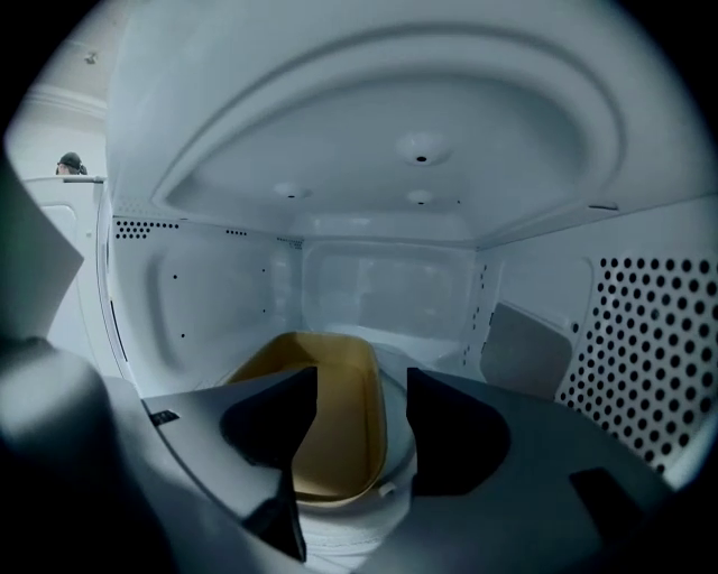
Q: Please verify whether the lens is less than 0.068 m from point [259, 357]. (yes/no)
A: no
